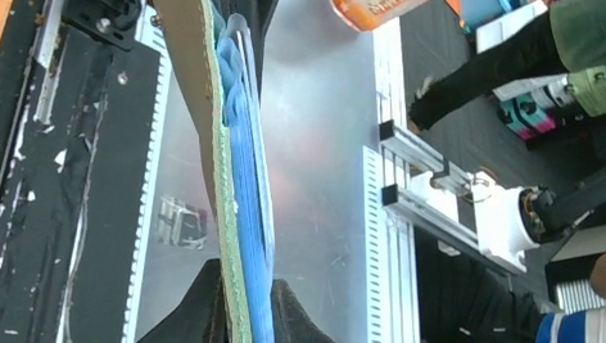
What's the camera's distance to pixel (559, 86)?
160.4in
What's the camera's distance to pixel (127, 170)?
19.2in
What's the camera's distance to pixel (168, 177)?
20.5in
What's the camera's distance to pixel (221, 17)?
5.4in
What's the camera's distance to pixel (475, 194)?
40.2in
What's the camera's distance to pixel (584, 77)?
157.2in
